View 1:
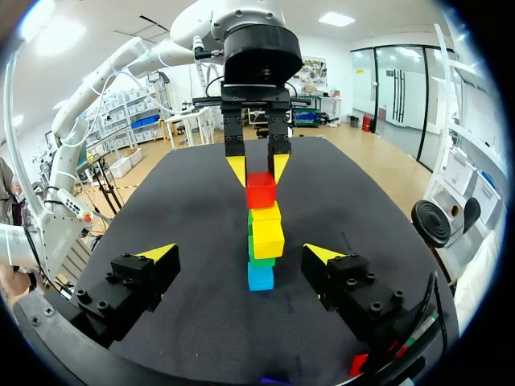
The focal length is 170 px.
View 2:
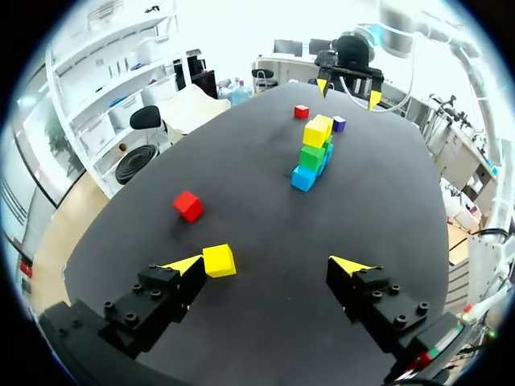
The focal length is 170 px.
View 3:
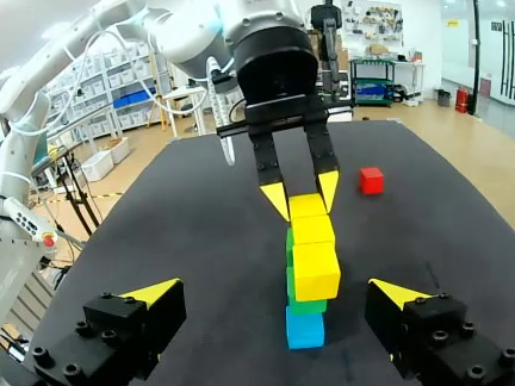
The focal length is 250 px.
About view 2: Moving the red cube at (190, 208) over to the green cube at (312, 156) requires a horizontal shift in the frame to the right.
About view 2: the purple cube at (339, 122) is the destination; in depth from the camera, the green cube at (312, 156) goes farther
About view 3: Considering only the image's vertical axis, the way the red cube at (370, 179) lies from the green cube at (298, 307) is up.
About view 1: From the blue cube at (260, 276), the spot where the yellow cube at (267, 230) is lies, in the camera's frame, 0 centimeters to the right, 6 centimeters up and 2 centimeters back.
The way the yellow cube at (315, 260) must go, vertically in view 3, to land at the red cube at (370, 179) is up.
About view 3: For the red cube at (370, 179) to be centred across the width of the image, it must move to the left.
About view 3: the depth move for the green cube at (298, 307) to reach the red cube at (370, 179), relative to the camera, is farther
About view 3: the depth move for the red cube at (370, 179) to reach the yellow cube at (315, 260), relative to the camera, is closer
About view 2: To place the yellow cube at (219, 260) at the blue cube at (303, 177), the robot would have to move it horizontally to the right in the image.
